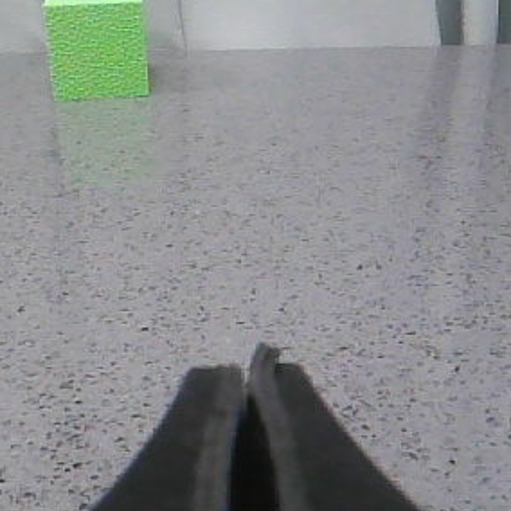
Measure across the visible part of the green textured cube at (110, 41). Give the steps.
True span ≈ 6.0 cm
Edges: (49, 45), (146, 39)
Span in the image = √((146 - 49)² + (45 - 39)²) = 97 px
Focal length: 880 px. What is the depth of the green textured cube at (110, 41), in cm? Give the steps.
Depth = focal length · true span / span in the image = 880 · 6.0 / 97 = 54.4 cm
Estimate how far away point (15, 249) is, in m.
0.363
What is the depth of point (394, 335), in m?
0.294
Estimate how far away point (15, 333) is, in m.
0.303
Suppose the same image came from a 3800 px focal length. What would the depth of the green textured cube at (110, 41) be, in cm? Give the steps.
Depth = focal length · true span / span in the image = 3800 · 6.0 / 97 = 235.1 cm
